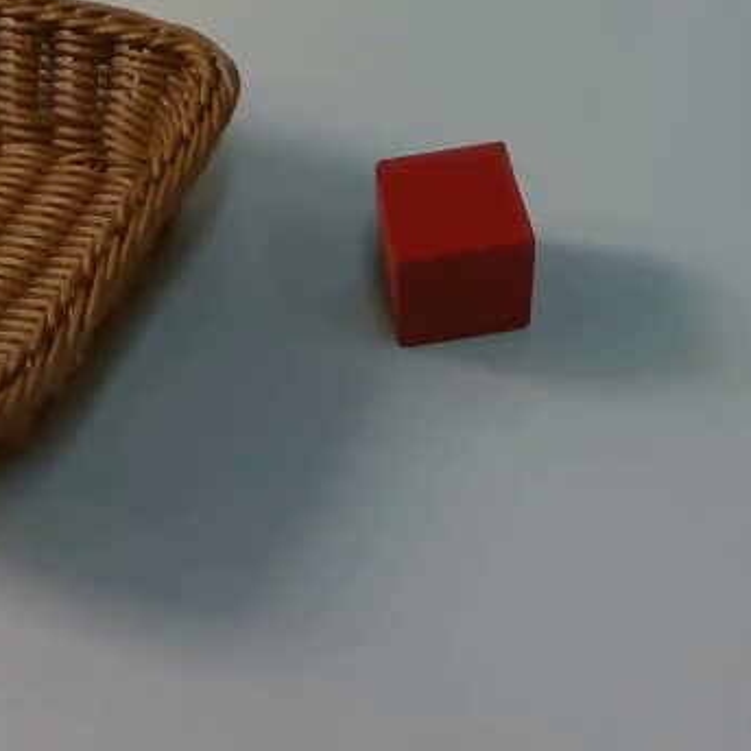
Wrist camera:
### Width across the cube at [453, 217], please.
5 cm

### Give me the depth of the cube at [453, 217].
47 cm

